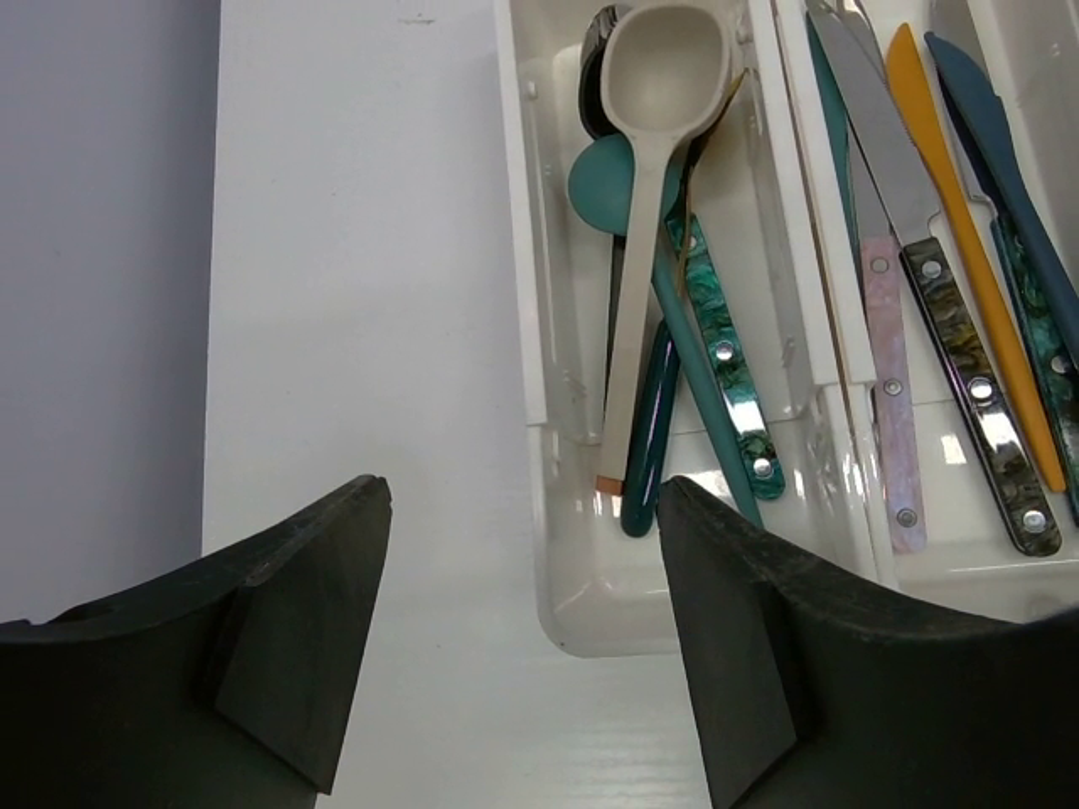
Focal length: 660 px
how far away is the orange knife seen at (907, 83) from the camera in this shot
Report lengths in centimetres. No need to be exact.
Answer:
That's 25 cm.
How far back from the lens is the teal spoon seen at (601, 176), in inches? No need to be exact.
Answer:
About 10 in from the camera.
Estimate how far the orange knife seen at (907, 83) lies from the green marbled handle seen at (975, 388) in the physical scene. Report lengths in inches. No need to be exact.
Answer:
approx 5 in
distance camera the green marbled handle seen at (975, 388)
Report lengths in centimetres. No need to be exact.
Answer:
Depth: 22 cm.
